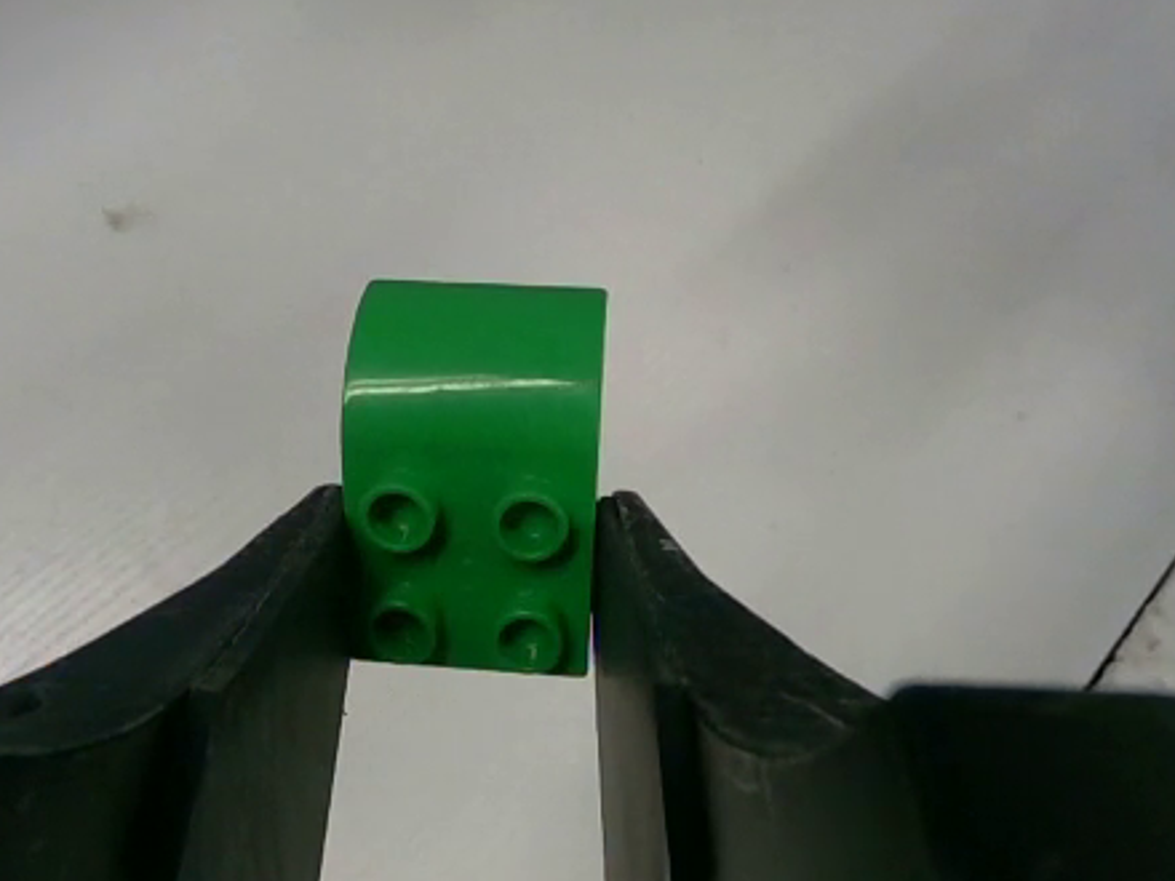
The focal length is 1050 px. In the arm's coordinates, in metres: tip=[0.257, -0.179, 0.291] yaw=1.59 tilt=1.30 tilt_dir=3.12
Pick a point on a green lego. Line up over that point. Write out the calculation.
Green lego: at (471, 380)
Going straight down, the gripper lands at: (466, 514)
Offset right in the image ≈ -0.003 m
Offset up in the image ≈ 0.007 m
Image right, in the arm's axes = (cos(yaw), sin(yaw)) = (cos(1.59), sin(1.59)) = (-0.019, 1.000)
Image up, in the arm's axes = (-sin(yaw), cos(yaw)) = (-1.000, -0.019)
Move = offset right × image right + offset up × image up = -0.003 × (-0.019, 1.000) + 0.007 × (-1.000, -0.019) = (-0.007, -0.003) m
New position = tip + move = (0.257, -0.179) + (-0.007, -0.003) = (0.250, -0.182) m
Length of the move = √((-0.007)² + (-0.003)²) = 0.008 m
Lined up already (within 0.02 m)? 0.008 < 0.02, so yes
